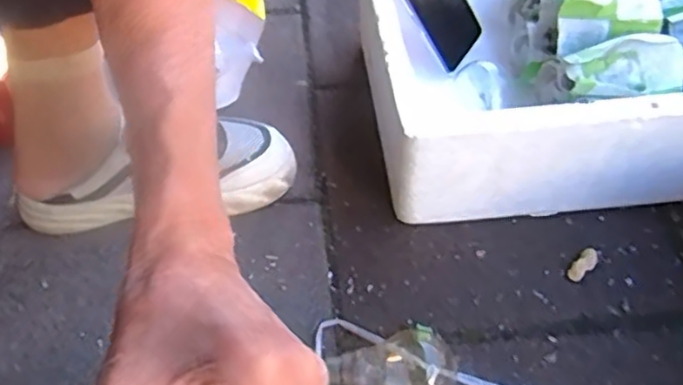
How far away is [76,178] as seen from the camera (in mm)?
558

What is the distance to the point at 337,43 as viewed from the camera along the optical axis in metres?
0.77

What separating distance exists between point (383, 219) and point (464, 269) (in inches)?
3.24

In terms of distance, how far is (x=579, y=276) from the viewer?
573 millimetres

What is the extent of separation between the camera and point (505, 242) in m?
0.60

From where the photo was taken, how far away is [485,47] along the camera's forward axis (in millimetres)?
731

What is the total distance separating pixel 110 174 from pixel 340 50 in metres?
0.32

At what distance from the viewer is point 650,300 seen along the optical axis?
56.1 centimetres

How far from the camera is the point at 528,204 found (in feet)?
1.93

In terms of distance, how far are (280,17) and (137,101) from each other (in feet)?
1.70

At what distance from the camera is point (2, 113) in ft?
2.08

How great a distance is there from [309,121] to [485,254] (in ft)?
0.74

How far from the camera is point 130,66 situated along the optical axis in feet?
1.04

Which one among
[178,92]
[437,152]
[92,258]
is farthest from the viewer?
[92,258]

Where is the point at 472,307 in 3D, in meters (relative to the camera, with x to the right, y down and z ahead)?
(0.105, 0.092, 0.553)

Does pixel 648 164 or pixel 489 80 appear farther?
pixel 489 80

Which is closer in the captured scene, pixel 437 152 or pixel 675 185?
pixel 437 152

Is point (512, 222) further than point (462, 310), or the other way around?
point (512, 222)

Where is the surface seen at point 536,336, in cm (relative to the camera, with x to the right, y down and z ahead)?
(15.2, 11.2, 54.0)

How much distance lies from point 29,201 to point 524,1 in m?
0.53

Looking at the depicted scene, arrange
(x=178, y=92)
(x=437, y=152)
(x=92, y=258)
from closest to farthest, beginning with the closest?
(x=178, y=92) → (x=437, y=152) → (x=92, y=258)

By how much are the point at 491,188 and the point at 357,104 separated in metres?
0.20

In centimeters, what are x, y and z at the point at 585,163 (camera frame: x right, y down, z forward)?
(19.6, -2.5, 54.7)
